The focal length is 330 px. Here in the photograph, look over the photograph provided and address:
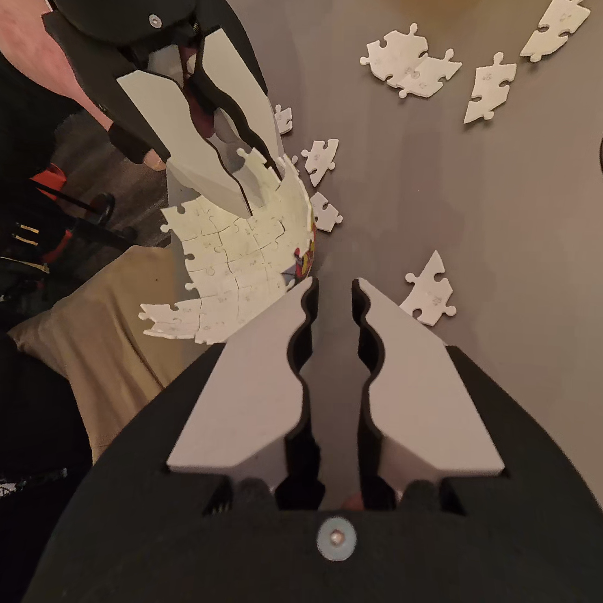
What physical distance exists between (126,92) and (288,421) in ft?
0.64

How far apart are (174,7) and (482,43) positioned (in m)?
0.19

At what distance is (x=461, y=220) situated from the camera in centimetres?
18.6

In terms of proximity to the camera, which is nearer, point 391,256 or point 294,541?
point 294,541

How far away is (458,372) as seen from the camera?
0.08 m

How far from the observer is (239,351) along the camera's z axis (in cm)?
9.3

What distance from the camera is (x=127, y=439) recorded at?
0.07 m

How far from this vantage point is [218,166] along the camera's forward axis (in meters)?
0.21

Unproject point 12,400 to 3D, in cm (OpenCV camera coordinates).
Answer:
(-24.3, 8.6, 30.3)

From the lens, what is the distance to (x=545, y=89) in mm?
180

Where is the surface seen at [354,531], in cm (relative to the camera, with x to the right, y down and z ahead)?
(0.8, 3.6, 4.9)

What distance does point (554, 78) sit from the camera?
0.18 m

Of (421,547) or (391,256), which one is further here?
(391,256)

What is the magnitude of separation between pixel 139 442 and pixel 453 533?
0.201 feet

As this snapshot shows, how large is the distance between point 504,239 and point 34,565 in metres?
0.38

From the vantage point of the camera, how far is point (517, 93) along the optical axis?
18.9cm

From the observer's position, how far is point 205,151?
0.670ft

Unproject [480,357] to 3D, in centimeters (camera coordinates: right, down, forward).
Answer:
(9.4, 3.0, 16.1)

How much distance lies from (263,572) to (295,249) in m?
0.19
